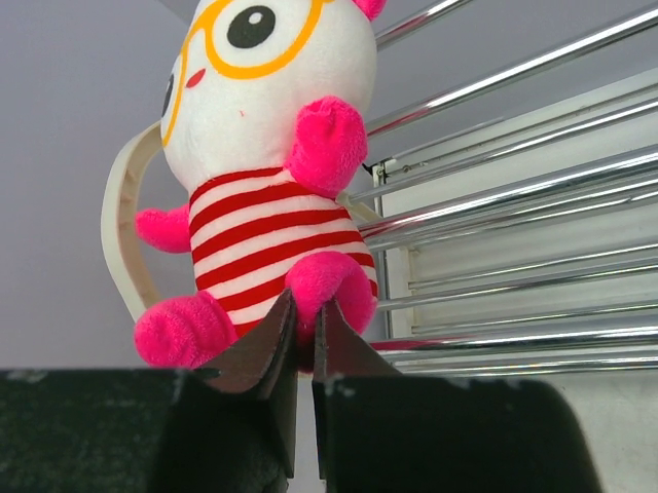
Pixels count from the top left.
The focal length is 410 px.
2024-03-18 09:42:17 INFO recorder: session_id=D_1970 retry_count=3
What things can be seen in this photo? A plush toy, shiny metal bars, a pale curved strip behind the toy, and dark gripper fingers are in view.
distance camera the pink doll located at (267, 154) 146mm
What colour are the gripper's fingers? The gripper's fingers are black.
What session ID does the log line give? The session ID in the log line is D_1970.
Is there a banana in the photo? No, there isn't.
